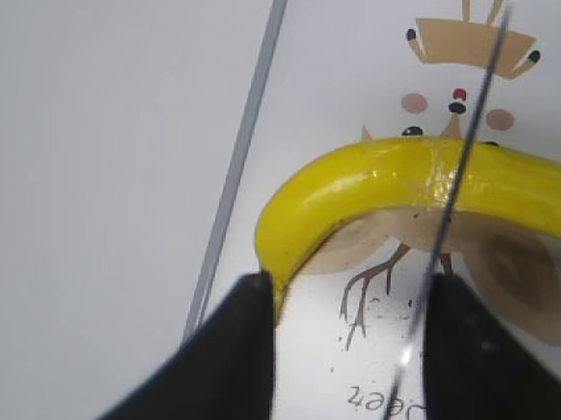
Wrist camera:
Find which of point (267, 122) and the banana at pixel (440, 184) lies farther from the camera.
[a] the banana at pixel (440, 184)
[b] point (267, 122)

b

Using depth, how far is point (400, 218) from the banana at pixel (440, 184)?
[a] 0.04 metres
[b] 0.06 metres

a

So how far is point (192, 181) from point (267, 122)?
[a] 0.10 metres
[b] 0.17 metres
[c] 0.03 metres
[d] 0.05 metres

d

how far away is point (192, 181) from the camera in this shot
[a] 0.20 metres
[b] 0.62 metres
[c] 0.12 metres
[d] 0.36 metres

d

Could you check which is nearer to the camera, point (400, 218) or point (178, 348)?
[a] point (178, 348)
[b] point (400, 218)

a

Point (345, 52) is how far from the camera?
[a] 0.67 metres
[b] 0.17 metres
[c] 0.33 metres

c

How far away does point (471, 103) sit from the point where this was shot?
[a] 0.31 metres
[b] 1.89 metres
[c] 0.57 metres
[d] 1.04 metres

a

